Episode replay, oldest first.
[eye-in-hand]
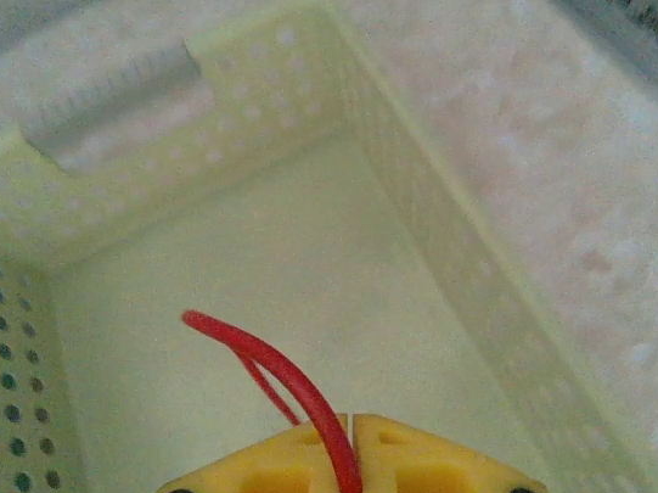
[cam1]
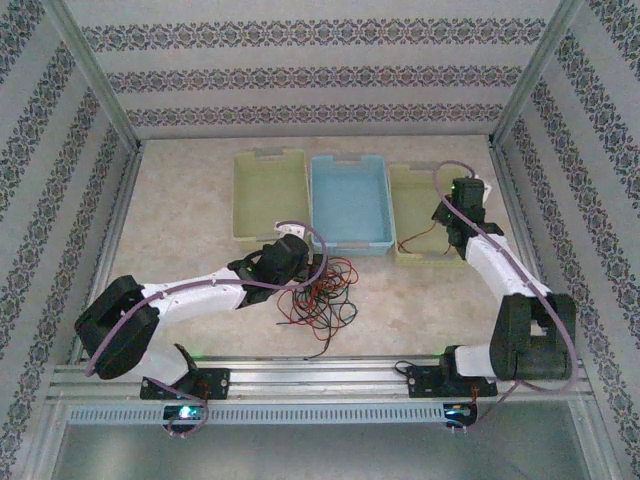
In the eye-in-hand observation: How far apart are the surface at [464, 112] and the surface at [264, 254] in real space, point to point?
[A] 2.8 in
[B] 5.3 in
[B]
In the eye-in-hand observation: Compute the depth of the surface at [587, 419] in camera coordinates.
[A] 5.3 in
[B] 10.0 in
[A]
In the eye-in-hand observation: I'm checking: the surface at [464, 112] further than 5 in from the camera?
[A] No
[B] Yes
[B]
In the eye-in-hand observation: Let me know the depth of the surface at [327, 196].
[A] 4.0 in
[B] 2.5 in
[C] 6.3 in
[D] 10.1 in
[D]
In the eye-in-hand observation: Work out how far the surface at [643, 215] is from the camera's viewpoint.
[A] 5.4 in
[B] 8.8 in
[B]
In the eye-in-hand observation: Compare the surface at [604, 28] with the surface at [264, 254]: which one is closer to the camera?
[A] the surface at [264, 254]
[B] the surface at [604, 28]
[A]
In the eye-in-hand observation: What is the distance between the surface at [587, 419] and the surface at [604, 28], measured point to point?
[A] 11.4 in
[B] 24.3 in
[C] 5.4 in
[A]
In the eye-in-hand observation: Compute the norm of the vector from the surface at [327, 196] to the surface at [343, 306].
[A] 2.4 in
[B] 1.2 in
[A]
